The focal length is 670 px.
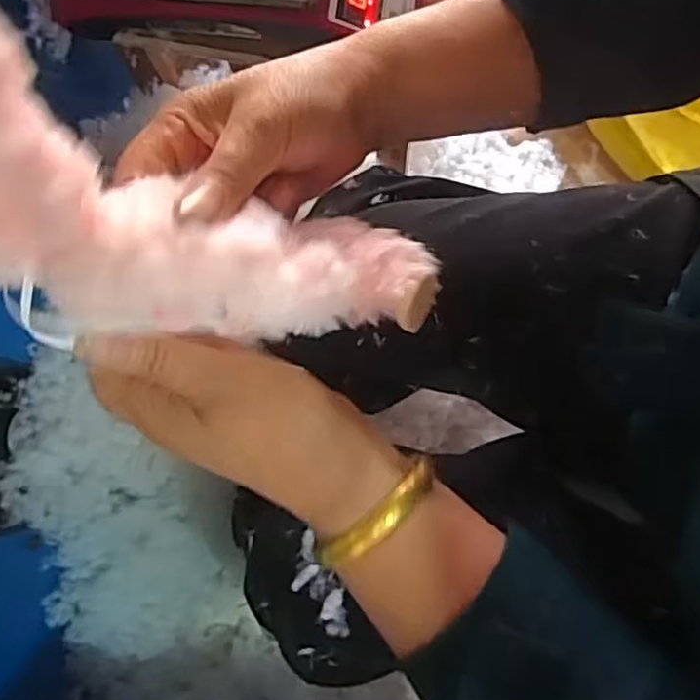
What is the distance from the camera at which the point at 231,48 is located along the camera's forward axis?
59.0cm

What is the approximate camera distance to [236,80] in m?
0.263

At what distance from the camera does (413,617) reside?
27.1cm

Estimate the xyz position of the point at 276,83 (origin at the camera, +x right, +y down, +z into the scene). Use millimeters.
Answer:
(-29, -109, 256)

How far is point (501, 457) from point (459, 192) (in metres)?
0.198

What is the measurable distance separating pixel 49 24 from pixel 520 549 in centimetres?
54.0

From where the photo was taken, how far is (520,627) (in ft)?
0.876

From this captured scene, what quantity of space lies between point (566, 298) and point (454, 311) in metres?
0.072

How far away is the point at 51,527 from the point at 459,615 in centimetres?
52.0

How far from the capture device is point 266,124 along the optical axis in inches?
9.77

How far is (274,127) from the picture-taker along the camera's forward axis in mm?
250

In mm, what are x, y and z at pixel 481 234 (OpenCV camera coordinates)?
(89, -81, 440)

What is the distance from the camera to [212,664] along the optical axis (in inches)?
33.15

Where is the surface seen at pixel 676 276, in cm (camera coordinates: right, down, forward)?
(20.4, -4.9, 41.2)

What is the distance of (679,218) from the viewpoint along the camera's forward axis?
42.0 centimetres

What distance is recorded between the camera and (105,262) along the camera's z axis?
22.2 cm
